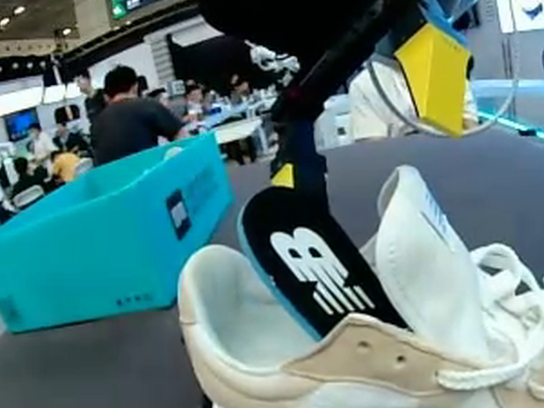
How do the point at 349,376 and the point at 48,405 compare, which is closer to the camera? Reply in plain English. Measured from the camera, the closer of the point at 349,376 and the point at 48,405 is the point at 349,376.
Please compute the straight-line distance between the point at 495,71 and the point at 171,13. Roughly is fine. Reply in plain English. Going straight from the point at 495,71 to the point at 171,13 covers 5.93 m.
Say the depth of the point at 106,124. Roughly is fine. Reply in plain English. Seen from the camera, the point at 106,124 lies at a depth of 1.83 m.
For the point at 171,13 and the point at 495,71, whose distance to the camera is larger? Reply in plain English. Comparing how far the point at 171,13 and the point at 495,71 are from the camera, the farther is the point at 171,13.
